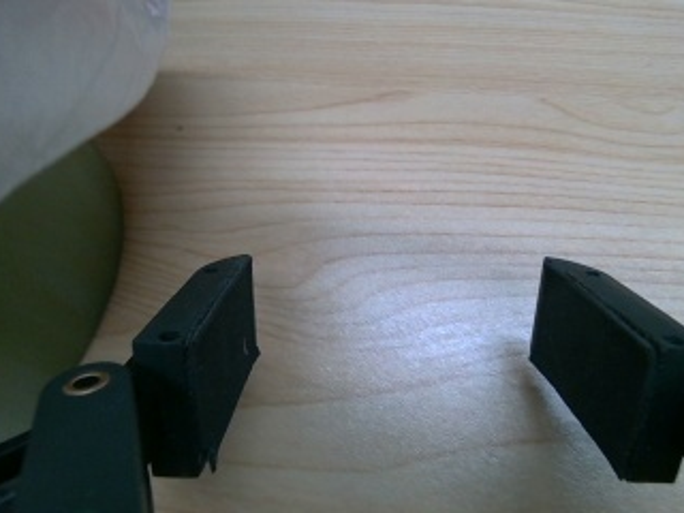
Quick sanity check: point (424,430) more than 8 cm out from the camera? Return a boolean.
True
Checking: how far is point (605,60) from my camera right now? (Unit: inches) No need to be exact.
6 in
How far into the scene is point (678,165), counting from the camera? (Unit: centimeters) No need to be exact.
14 cm
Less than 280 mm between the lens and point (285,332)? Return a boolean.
True
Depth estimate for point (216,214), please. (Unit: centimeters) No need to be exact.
15 cm
